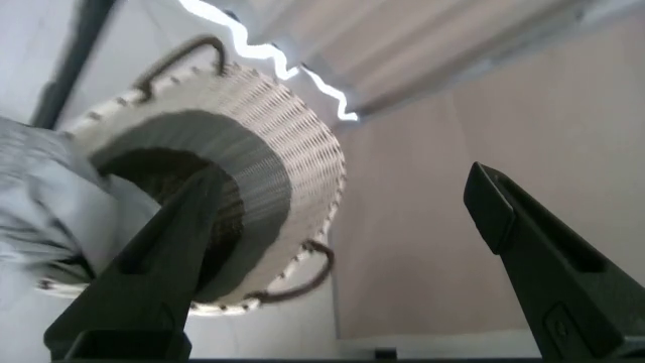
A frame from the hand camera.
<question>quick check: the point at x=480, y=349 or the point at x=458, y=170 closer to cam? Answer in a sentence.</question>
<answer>Of the point at x=480, y=349 and the point at x=458, y=170, the one in front from the camera's view is the point at x=480, y=349.</answer>
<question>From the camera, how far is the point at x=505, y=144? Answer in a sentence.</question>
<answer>Measured from the camera, the point at x=505, y=144 is 0.923 meters away.</answer>
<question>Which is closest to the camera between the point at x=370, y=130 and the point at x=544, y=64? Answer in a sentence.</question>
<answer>The point at x=370, y=130 and the point at x=544, y=64 differ in depth, and the closer of them is the point at x=544, y=64.</answer>
